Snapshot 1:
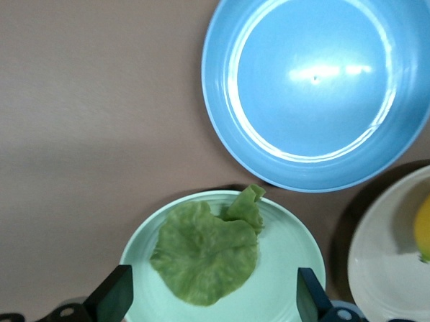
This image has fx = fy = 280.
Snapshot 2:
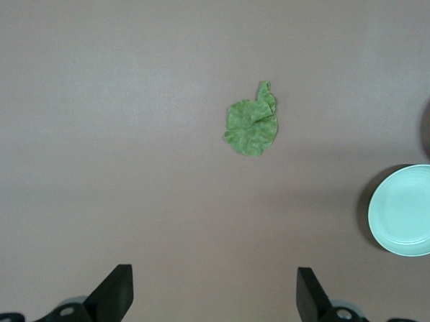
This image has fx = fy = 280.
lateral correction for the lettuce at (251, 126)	right by 4.8 cm
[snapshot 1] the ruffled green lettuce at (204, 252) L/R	left
